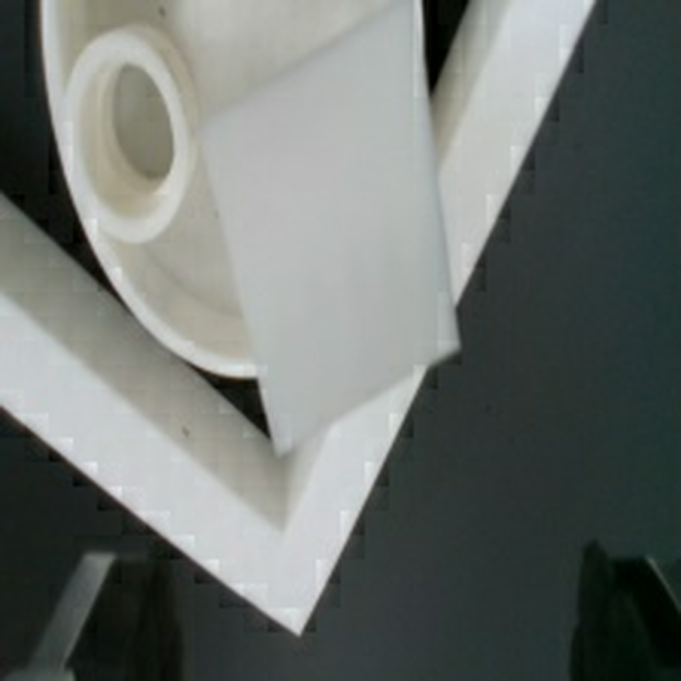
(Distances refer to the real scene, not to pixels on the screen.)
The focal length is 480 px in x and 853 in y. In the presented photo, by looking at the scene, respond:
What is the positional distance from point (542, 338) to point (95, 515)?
0.606 feet

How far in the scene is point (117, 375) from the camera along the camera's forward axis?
15.3cm

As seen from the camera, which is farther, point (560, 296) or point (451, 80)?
point (560, 296)

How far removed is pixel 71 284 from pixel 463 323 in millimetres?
142

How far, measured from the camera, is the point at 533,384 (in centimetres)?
20.1

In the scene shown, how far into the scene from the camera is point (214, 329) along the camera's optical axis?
6.35 inches

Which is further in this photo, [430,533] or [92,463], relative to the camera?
[430,533]

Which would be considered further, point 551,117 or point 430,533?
point 430,533

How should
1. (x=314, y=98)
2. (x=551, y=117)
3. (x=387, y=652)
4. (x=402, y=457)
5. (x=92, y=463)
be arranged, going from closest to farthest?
(x=314, y=98)
(x=92, y=463)
(x=551, y=117)
(x=402, y=457)
(x=387, y=652)

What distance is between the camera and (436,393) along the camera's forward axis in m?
0.20

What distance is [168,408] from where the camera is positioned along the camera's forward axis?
16.2 cm

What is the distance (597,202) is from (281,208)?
15.1cm

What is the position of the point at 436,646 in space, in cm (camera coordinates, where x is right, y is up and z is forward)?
(4.3, -8.3, 22.9)

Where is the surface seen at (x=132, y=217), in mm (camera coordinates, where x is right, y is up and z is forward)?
(-62, 19, 141)

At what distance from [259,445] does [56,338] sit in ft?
0.24

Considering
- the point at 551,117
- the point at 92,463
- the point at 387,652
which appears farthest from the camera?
the point at 387,652

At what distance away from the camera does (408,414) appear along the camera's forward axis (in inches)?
7.78

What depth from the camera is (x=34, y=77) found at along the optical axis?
15.4 cm

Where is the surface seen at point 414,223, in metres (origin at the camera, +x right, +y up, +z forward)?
(0.012, 0.011, 0.083)

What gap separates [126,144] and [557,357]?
0.558 feet

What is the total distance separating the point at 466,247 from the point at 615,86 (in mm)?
74

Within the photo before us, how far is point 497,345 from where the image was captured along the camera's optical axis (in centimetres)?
19.5

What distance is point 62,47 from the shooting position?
132 millimetres
